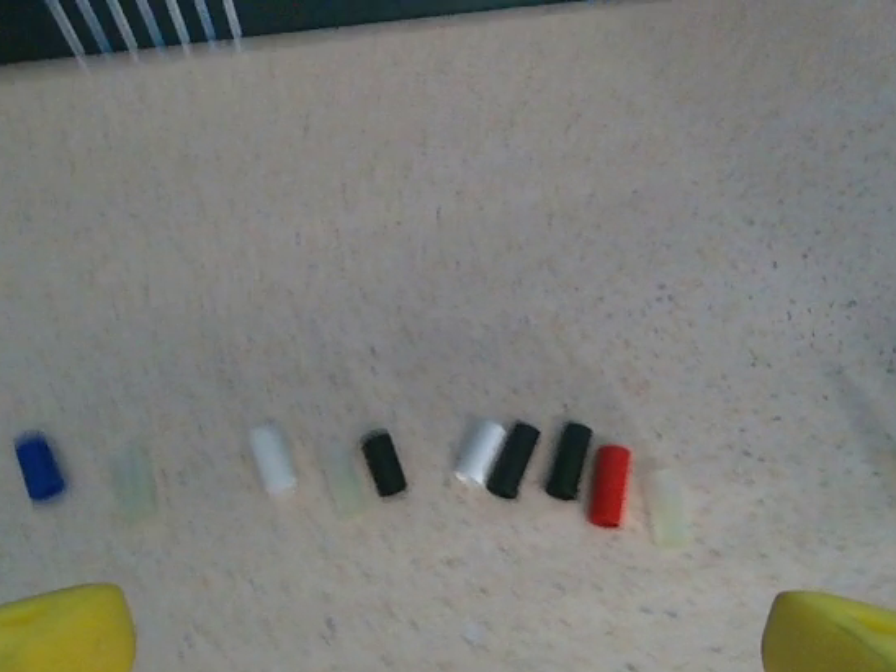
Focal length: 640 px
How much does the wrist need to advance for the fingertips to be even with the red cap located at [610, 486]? 183 mm
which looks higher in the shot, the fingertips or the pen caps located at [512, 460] the pen caps located at [512, 460]
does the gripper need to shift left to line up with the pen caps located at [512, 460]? no
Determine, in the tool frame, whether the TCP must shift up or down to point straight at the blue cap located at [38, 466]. down
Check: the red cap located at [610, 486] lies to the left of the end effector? no
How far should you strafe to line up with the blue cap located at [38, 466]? left: 200 mm
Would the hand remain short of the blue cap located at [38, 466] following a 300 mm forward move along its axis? no
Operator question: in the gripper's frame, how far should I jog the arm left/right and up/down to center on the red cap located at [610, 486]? right: 78 mm, then down: 105 mm
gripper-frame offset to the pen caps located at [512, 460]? right: 32 mm, then down: 98 mm, then forward: 194 mm
